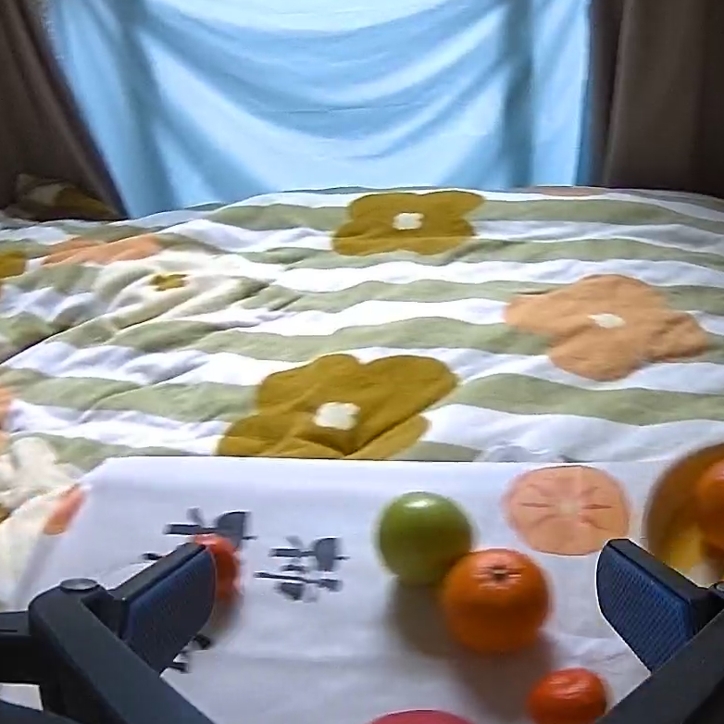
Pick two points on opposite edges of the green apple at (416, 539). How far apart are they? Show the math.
Physical size ≈ 5.3 cm
Opposite edges: (387, 569), (454, 502)
Apparent size = √((454 − 387)² + (569 − 502)²) = 95 px
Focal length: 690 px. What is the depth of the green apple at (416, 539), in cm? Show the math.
Distance from the camera = focal length × physical size / apparent size = 690 × 5.3 / 95 = 38.5 cm
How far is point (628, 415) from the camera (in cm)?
80.4
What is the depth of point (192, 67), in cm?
149.8
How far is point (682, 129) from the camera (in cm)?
139.8
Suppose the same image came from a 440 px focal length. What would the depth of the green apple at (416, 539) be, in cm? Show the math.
Distance from the camera = focal length × physical size / apparent size = 440 × 5.3 / 95 = 24.5 cm
